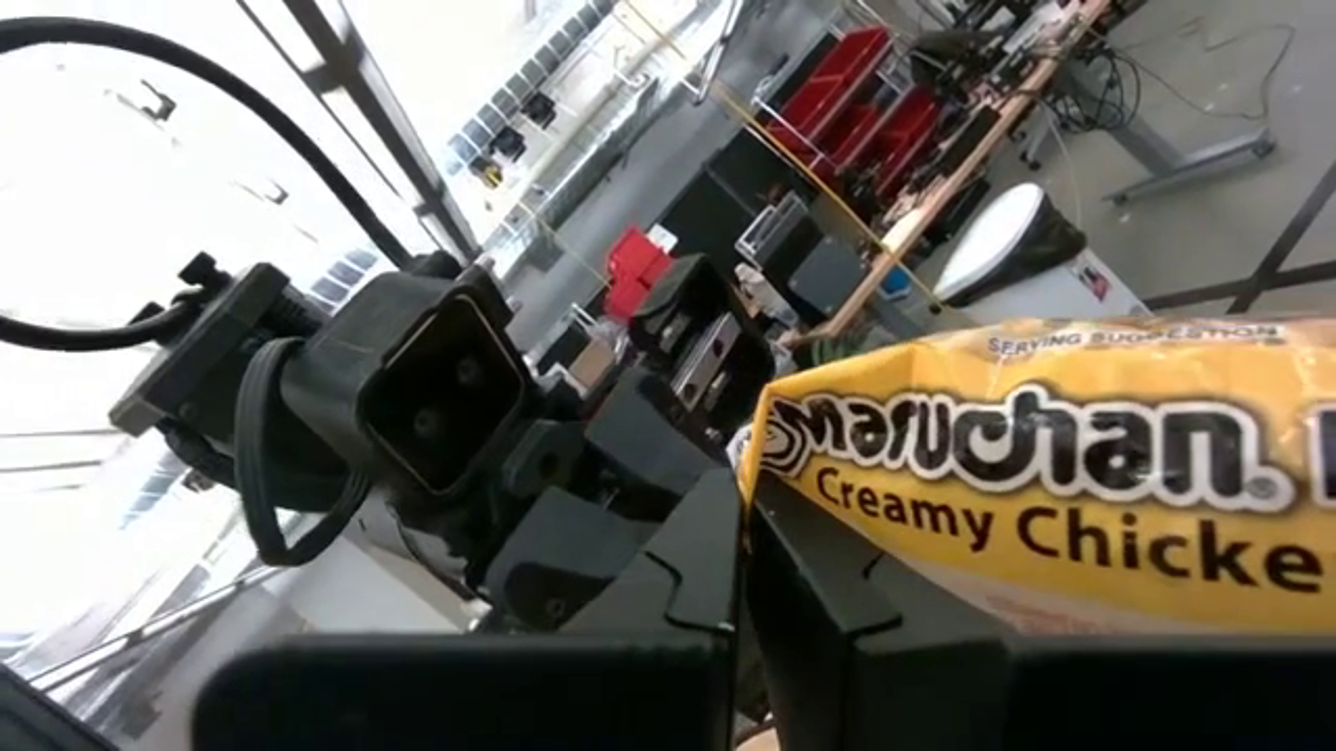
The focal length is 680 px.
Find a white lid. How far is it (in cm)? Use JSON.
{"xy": [998, 226], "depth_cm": 206.6}
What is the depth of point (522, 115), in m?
4.51
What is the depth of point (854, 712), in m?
0.06
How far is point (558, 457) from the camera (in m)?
0.19
